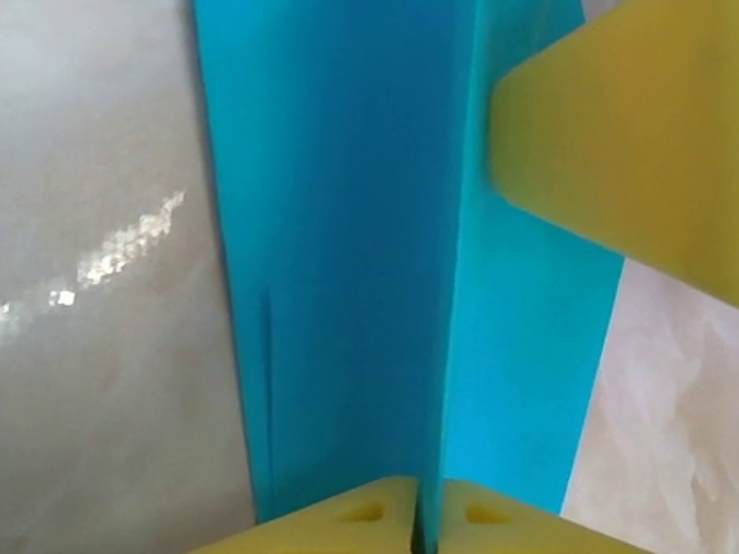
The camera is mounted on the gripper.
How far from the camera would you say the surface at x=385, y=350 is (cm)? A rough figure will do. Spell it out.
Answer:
eleven centimetres
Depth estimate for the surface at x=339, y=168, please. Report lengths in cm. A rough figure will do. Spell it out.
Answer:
ten centimetres
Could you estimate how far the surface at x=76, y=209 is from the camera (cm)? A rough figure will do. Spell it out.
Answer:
eight centimetres
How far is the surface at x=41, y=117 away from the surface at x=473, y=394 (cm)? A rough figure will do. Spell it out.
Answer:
seven centimetres
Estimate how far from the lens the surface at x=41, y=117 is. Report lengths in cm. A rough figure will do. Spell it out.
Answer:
eight centimetres
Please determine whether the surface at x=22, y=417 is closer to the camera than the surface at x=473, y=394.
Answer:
yep
